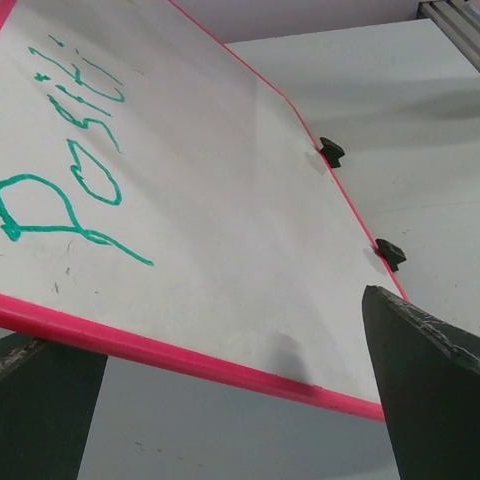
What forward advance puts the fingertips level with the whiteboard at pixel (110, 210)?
31 mm forward.
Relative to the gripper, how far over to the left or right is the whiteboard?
48 mm left, more or less.
